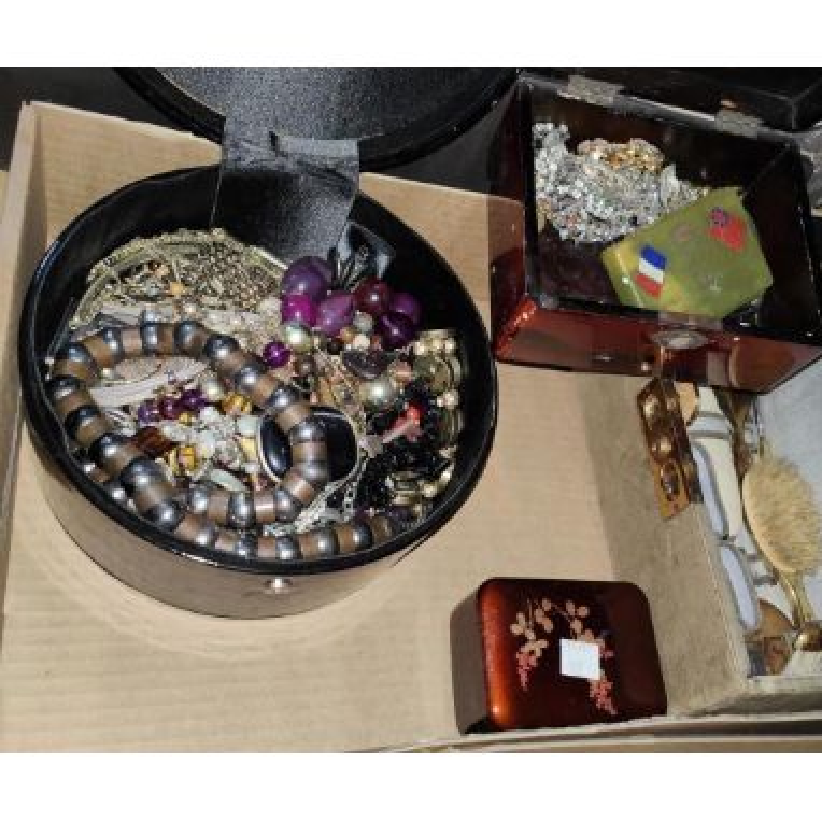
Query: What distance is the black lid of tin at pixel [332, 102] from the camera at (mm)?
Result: About 885 millimeters.
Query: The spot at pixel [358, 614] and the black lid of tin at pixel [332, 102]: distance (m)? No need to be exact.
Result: About 0.28 meters.
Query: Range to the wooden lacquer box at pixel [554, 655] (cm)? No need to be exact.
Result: About 87 centimeters.
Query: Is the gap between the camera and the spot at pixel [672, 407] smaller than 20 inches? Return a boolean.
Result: False
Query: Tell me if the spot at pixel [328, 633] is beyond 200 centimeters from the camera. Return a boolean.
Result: False
